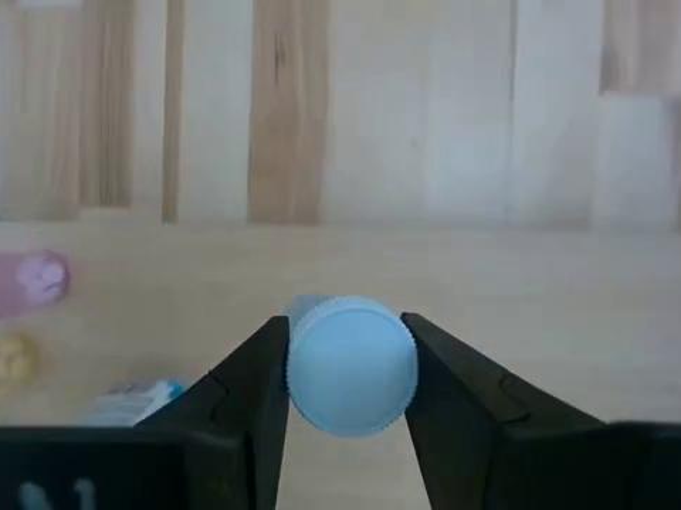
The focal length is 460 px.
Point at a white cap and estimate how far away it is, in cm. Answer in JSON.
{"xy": [351, 364], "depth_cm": 8.7}
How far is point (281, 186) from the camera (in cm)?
23.4
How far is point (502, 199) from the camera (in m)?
0.23
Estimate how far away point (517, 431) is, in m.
0.06
